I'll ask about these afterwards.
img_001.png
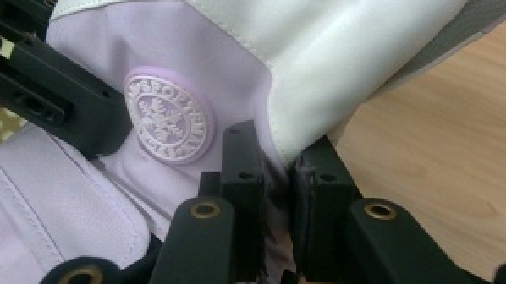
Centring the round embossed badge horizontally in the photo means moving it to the right.
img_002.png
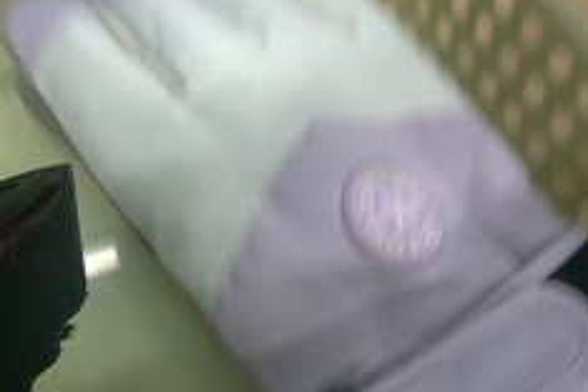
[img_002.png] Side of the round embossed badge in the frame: right.
